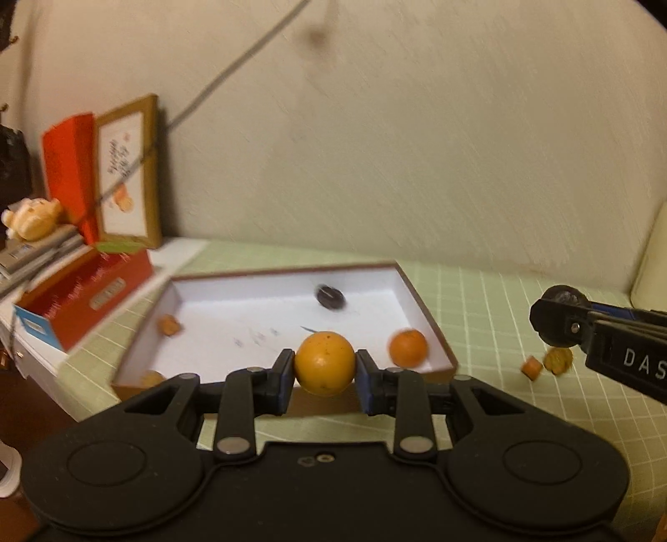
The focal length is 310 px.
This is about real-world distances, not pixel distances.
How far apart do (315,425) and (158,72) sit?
0.71 metres

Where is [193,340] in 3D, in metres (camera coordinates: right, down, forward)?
(-0.161, 0.070, 0.346)

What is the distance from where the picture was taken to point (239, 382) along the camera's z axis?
0.09 metres

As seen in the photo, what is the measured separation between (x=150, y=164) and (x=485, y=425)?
0.67 metres

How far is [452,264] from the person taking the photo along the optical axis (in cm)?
52.1

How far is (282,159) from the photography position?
517mm

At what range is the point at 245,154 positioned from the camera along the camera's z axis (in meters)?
0.53

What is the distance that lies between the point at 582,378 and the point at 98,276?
0.80m

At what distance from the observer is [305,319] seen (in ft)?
1.25

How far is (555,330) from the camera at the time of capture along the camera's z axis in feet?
0.42

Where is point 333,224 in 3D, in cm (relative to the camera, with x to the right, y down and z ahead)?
(1.0, -10.4, 55.0)

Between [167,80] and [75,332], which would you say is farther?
[167,80]

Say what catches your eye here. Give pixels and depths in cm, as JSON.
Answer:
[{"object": "red box", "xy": [90, 288], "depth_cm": 34.9}, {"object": "white tray", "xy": [288, 279], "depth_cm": 41.3}]

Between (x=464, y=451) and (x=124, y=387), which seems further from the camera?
(x=124, y=387)

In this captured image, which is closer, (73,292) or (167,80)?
(73,292)

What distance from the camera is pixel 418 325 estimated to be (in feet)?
1.11

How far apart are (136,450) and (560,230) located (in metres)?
0.60

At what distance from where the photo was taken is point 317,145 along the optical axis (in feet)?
1.60
